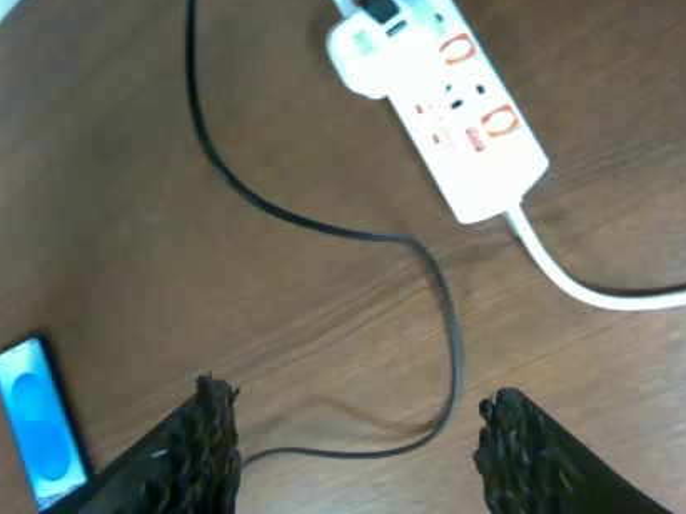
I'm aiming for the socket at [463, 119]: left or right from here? Right
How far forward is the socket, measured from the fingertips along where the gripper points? About 265 mm
